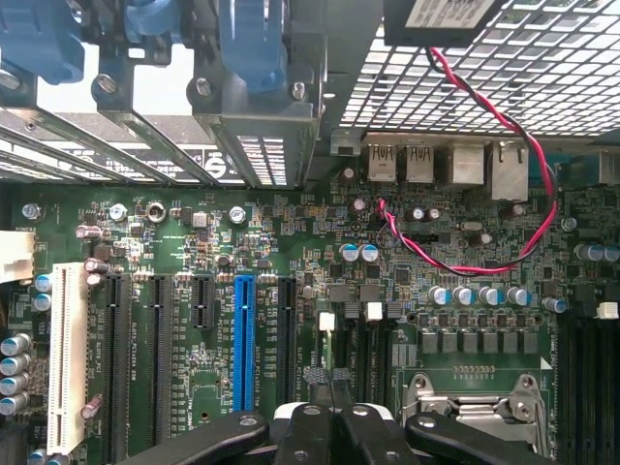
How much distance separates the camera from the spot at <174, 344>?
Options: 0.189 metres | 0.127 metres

0.189 metres

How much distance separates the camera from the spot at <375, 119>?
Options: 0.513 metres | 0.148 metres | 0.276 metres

0.148 metres

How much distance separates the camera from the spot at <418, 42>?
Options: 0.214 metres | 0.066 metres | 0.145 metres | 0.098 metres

0.066 metres

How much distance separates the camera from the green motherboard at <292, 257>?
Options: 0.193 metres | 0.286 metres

0.193 metres

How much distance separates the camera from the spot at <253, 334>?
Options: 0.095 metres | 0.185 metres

0.185 metres

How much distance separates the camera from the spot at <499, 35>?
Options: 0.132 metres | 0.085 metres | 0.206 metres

0.085 metres

